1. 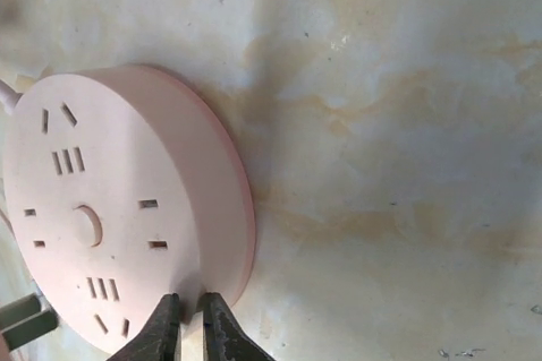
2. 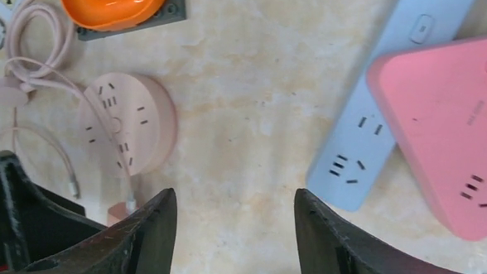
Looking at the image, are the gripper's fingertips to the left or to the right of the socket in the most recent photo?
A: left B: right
A
